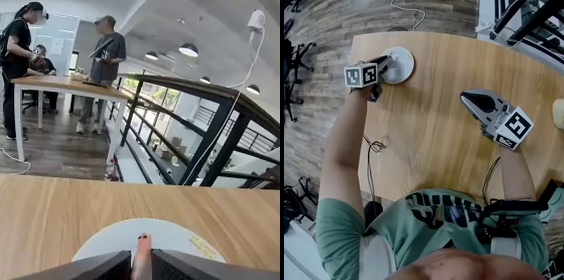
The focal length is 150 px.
What's the camera depth reading for the spot at (121, 147)? Tell me briefly.
Answer: The camera is 200 centimeters from the spot at (121, 147).
Quick one: the spot at (63, 253) or the spot at (49, 47), which is farther out from the camera? Tell me briefly.
Answer: I'd go with the spot at (49, 47).
What's nearer the camera in this picture, the spot at (107, 78) or the spot at (143, 64)? Tell me briefly.
Answer: It's the spot at (107, 78).
Taking the spot at (78, 244) as the reference, how far behind it is the spot at (101, 118) in depth? Tell me briefly.
Answer: 224 centimeters farther.
Please estimate how far the spot at (107, 78) lies from the spot at (49, 47). Tell me briefly.
Answer: I get 304 centimeters.
